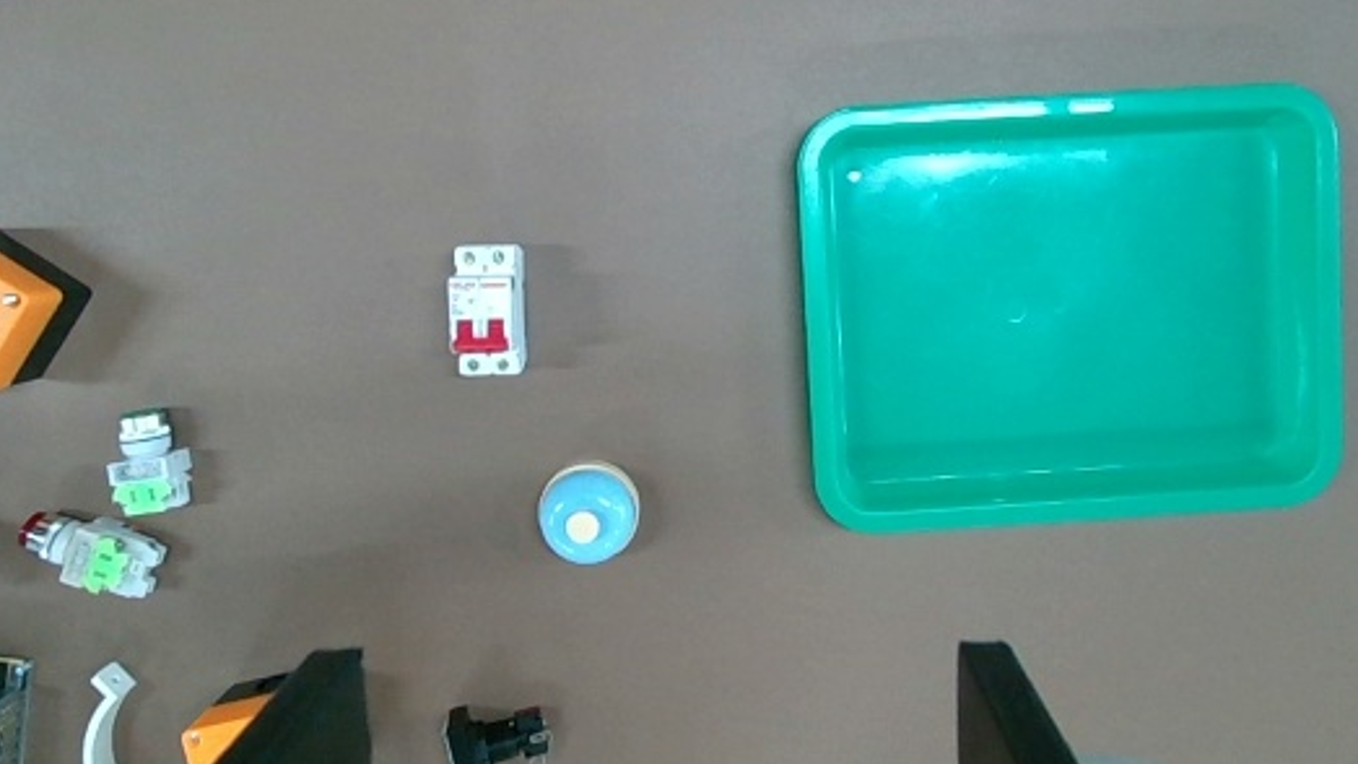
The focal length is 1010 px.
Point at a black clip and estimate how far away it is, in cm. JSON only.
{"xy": [494, 747], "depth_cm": 64.7}
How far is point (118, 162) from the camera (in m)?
0.63
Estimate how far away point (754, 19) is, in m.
0.63
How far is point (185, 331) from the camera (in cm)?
64.4
